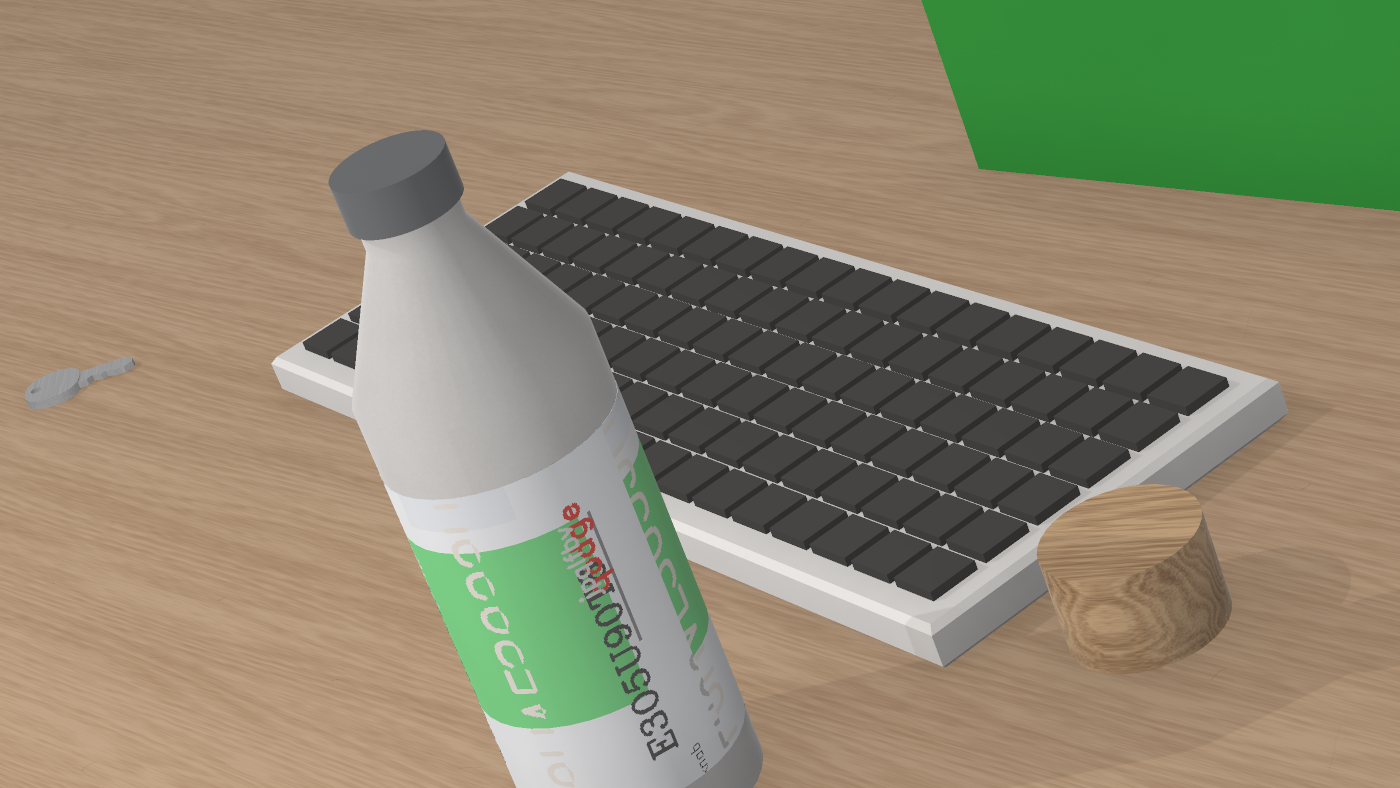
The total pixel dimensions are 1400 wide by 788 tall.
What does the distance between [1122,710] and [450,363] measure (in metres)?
0.19

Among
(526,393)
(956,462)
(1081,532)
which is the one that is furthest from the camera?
(956,462)

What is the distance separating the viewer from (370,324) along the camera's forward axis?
96.6 centimetres

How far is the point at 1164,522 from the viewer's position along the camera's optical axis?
1015mm

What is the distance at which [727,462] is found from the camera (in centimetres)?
115.1

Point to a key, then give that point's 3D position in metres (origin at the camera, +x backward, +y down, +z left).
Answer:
(70,383), at (-1.387, -0.004, 0.220)

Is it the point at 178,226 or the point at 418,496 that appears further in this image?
the point at 178,226

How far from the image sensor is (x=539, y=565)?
3.197 feet

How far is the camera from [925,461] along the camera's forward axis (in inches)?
43.77

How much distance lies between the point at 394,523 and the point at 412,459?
0.26 meters

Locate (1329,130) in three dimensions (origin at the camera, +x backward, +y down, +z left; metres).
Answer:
(-1.179, -0.078, -0.187)

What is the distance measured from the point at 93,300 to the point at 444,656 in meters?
0.36

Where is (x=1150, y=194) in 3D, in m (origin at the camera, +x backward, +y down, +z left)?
(-1.242, -0.062, -0.141)

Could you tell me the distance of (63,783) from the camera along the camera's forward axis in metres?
1.15

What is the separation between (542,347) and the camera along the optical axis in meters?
0.96

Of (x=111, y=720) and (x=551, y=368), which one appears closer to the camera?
(x=551, y=368)

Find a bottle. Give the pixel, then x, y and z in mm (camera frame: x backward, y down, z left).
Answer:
(530, 497), at (-966, 25, 41)

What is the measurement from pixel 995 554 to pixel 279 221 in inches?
18.73

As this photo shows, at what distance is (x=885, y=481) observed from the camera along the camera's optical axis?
1.11 metres
